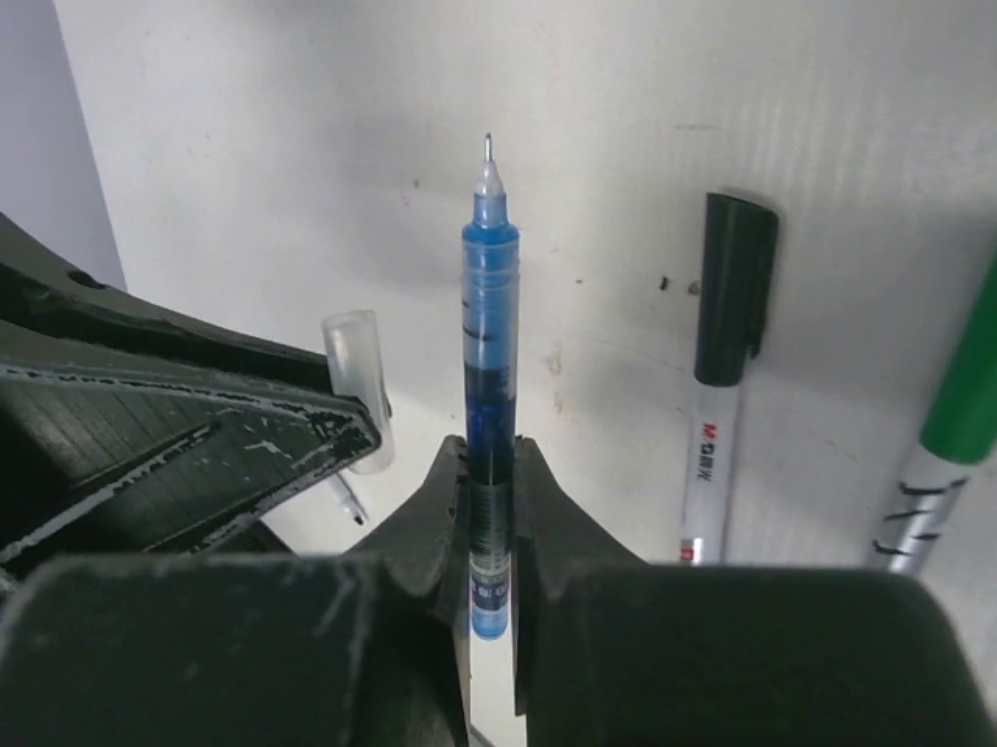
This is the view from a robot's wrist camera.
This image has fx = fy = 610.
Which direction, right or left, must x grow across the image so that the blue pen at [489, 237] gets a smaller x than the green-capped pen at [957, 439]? right
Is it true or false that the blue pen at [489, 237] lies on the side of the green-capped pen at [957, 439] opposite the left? false
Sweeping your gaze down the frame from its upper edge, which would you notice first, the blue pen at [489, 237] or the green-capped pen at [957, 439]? the blue pen
